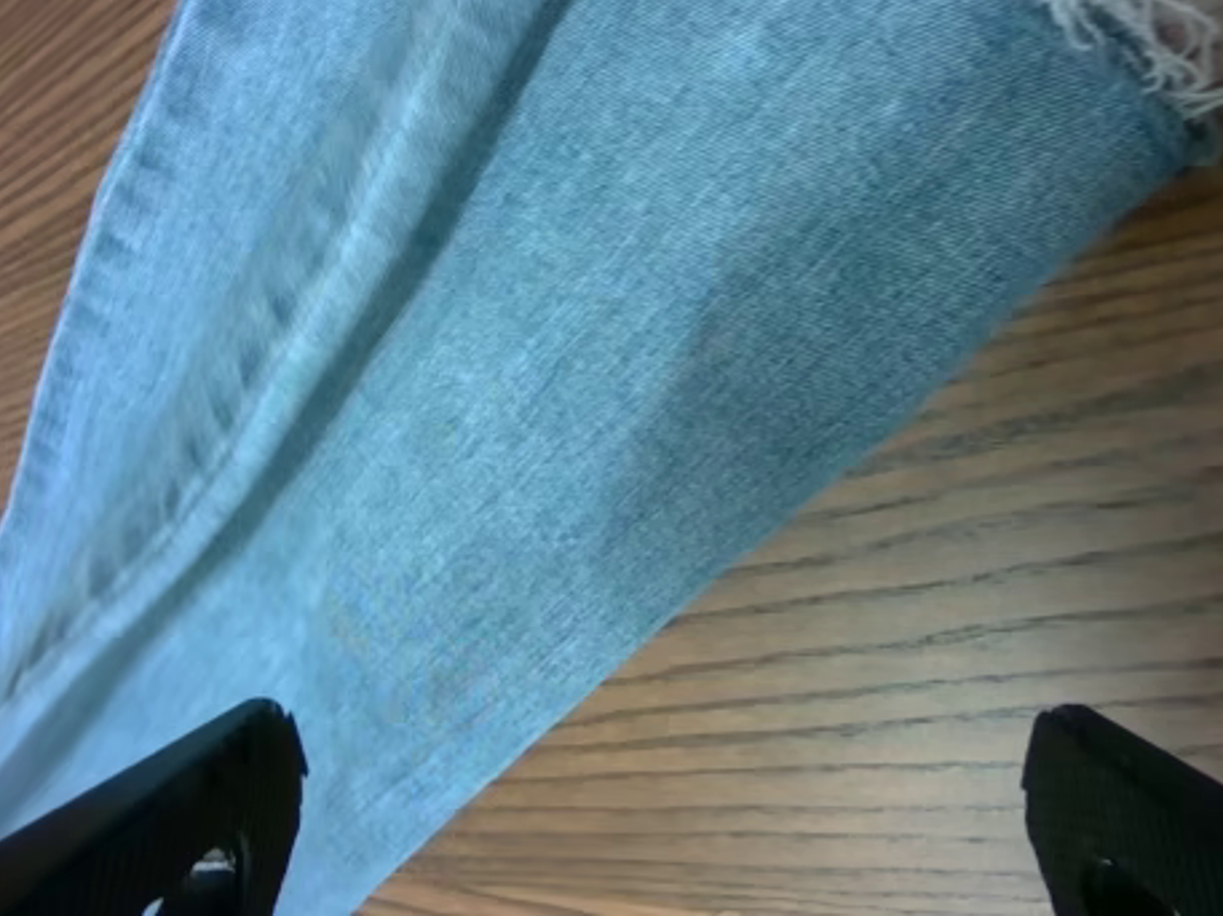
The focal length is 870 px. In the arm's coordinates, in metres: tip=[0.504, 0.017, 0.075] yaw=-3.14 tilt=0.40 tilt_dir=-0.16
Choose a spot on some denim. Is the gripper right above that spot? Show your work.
Denim: pixel (571, 223)
Spot straight below the gripper: (826, 476)
Offset right in the picture: about -0.053 m
Offset up in the picture: about 0.043 m
Picture right, in the arm's axes = (cos(yaw), sin(yaw)) = (cos(-3.14), sin(-3.14)) = (-1.000, -0.002)
Picture up, in the arm's axes = (-sin(yaw), cos(yaw)) = (0.002, -1.000)
Move = offset right * picture right + offset up * picture up = -0.053 * (-1.000, -0.002) + 0.043 * (0.002, -1.000) = (0.053, -0.043) m
New position = tip + move = (0.504, 0.017) + (0.053, -0.043) = (0.557, -0.026) m
Distance to move = sqrt(0.053^2 + (-0.043)^2) = 0.068 m
Lined up (within 0.02 m)? 0.068 >= 0.02, so no
